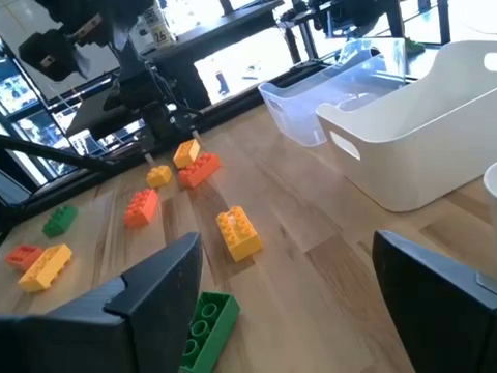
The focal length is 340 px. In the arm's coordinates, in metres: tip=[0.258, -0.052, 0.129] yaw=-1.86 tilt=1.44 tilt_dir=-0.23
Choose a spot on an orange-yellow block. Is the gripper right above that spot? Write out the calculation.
Orange-yellow block: pixel (41, 274)
Going straight down, the gripper lands: below the image
Error right in the image ≈ -0.356 m
Error up in the image ≈ 0.231 m
Image right, in the arm's axes = (cos(yaw), sin(yaw)) = (cos(-1.86), sin(-1.86)) = (-0.285, -0.958)
Image up, in the arm's axes = (-sin(yaw), cos(yaw)) = (0.958, -0.285)
Move = error right · image right + error up · image up = -0.356 · (-0.285, -0.958) + 0.231 · (0.958, -0.285) = (0.323, 0.275) m
New position = tip + move = (0.258, -0.052) + (0.323, 0.275) = (0.581, 0.223) m
Distance to move = √(0.323² + 0.275²) = 0.424 m
Lined up (within 0.02 m)? 0.424 ≥ 0.02, so no
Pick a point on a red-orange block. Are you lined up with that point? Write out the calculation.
Red-orange block: pixel (141, 211)
Going straight down, the gripper lands: below the image
Error right in the image ≈ -0.235 m
Error up in the image ≈ 0.309 m
Image right, in the arm's axes = (cos(yaw), sin(yaw)) = (cos(-1.86), sin(-1.86)) = (-0.285, -0.958)
Image up, in the arm's axes = (-sin(yaw), cos(yaw)) = (0.958, -0.285)
Move = error right · image right + error up · image up = -0.235 · (-0.285, -0.958) + 0.309 · (0.958, -0.285) = (0.363, 0.137) m
New position = tip + move = (0.258, -0.052) + (0.363, 0.137) = (0.621, 0.085) m
Distance to move = √(0.363² + 0.137²) = 0.388 m
Lined up (within 0.02 m)? 0.388 ≥ 0.02, so no
